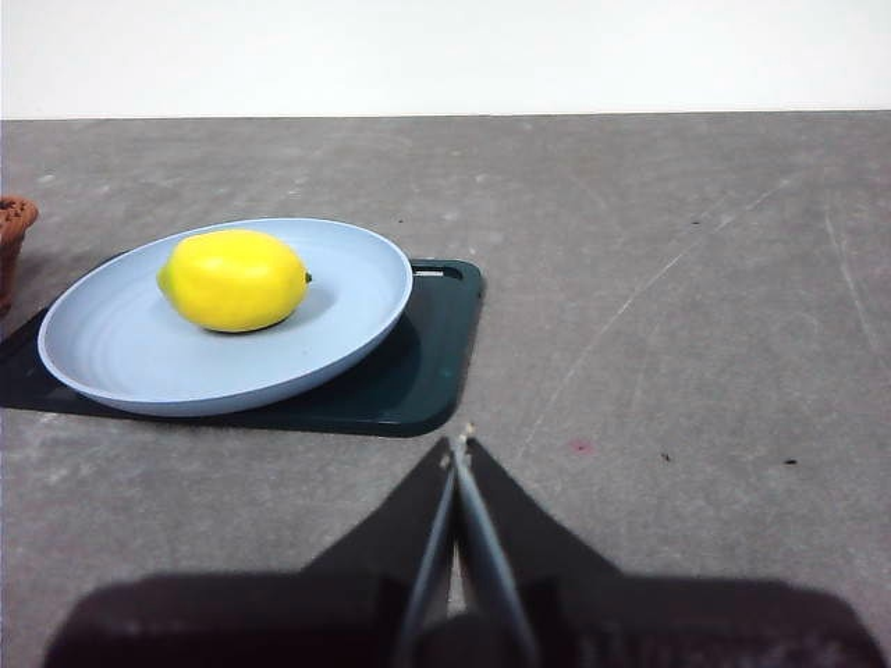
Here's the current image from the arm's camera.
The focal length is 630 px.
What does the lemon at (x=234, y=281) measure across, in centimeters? ~7.5 centimeters
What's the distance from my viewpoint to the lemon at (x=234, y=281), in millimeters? ~330 millimeters
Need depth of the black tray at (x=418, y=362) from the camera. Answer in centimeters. ~33.8 centimeters
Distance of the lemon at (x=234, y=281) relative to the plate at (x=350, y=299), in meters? ~0.071 meters
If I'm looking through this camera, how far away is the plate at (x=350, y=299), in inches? ~14.9 inches
